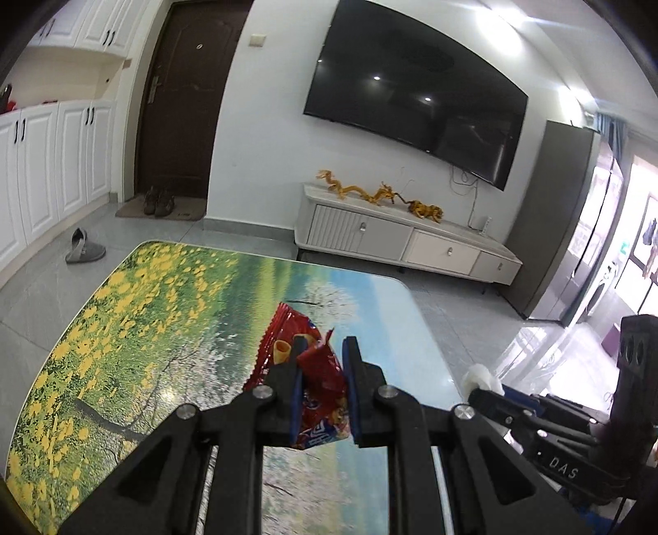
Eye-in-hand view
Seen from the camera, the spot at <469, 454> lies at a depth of 4 cm.
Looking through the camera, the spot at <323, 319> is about 39 cm away.
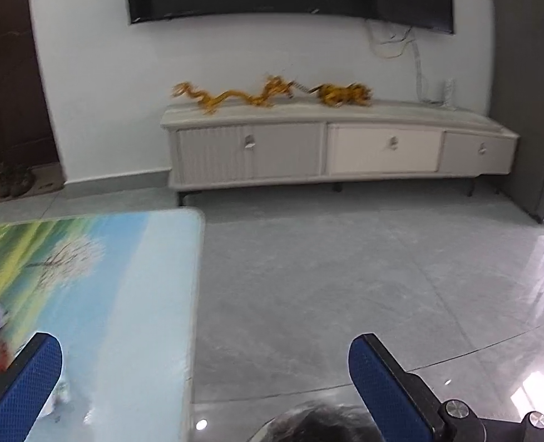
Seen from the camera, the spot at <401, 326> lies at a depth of 92 cm.
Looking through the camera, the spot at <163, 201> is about 153 cm away.
